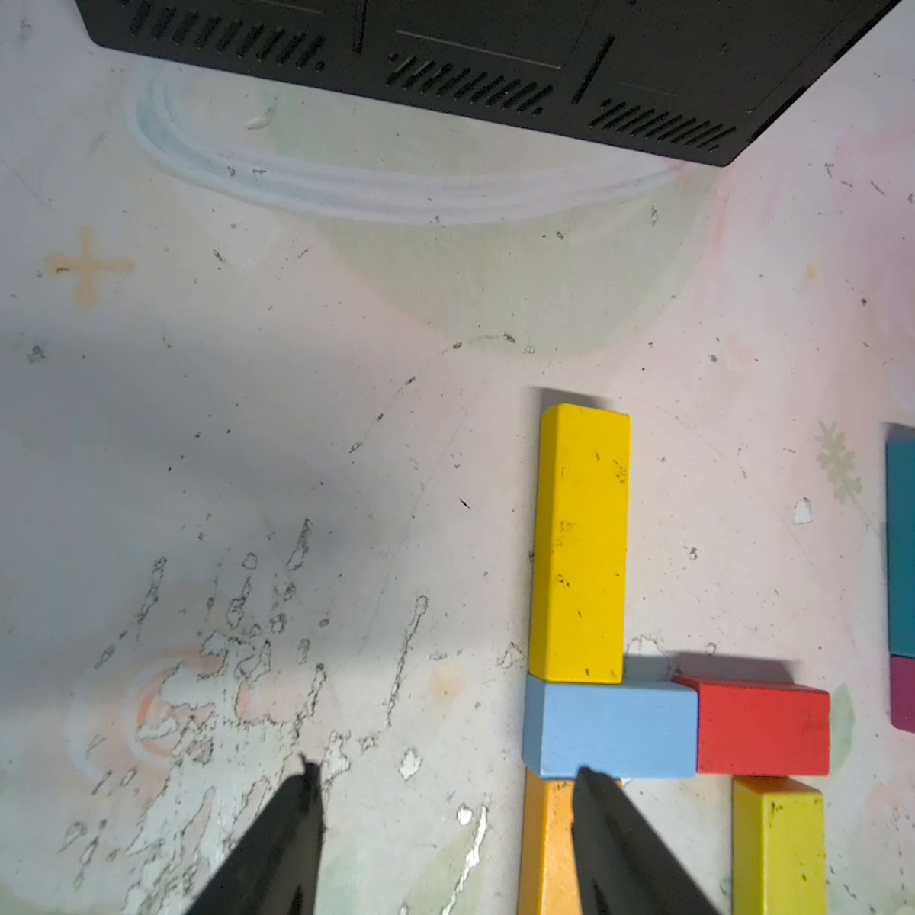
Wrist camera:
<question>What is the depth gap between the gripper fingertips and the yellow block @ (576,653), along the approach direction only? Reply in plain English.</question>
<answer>Roughly 2.7 inches ahead of the tips.</answer>
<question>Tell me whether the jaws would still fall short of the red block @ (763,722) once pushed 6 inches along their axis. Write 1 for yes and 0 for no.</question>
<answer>0</answer>
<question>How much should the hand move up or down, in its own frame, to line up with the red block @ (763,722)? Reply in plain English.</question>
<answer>The gripper's vertical error to the red block @ (763,722), expressed in its own frame, is 2.9 inches down.</answer>
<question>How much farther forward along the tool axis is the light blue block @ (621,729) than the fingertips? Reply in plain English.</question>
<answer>2.3 inches or so.</answer>
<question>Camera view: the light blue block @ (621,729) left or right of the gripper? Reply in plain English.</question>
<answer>Right!</answer>
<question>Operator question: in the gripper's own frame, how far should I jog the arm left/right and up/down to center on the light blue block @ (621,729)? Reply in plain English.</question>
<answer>The gripper should go 2.3 inches right and 2.4 inches down.</answer>
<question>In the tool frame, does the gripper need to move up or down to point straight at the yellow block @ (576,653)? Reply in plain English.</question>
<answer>In gripper coordinates, the vertical direction toward the yellow block @ (576,653) is down.</answer>
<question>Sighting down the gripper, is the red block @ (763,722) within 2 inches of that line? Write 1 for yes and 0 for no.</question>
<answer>0</answer>
